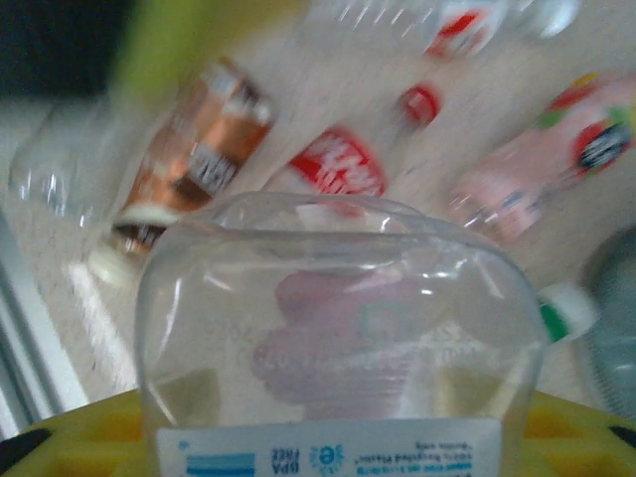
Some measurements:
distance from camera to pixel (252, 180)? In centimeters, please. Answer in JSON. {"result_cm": 30.8}
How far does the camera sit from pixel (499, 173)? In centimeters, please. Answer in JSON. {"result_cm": 27.4}
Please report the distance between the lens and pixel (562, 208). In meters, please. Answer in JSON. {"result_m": 0.334}
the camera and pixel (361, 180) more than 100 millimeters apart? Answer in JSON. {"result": true}
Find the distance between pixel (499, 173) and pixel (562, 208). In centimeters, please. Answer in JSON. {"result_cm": 10.4}
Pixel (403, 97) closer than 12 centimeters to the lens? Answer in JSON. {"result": false}
